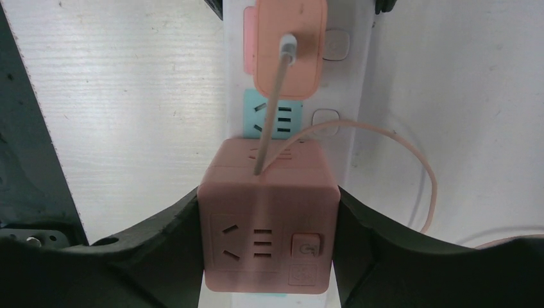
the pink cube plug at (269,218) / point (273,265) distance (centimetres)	2.4
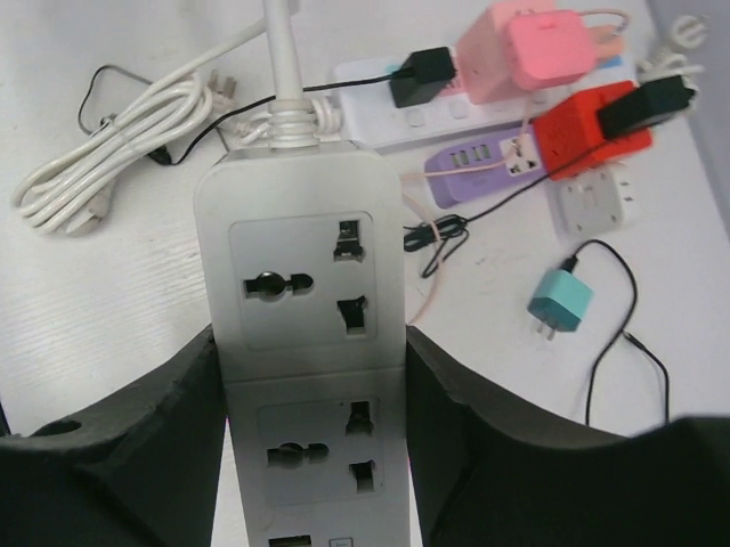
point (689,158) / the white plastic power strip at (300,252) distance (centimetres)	57.4
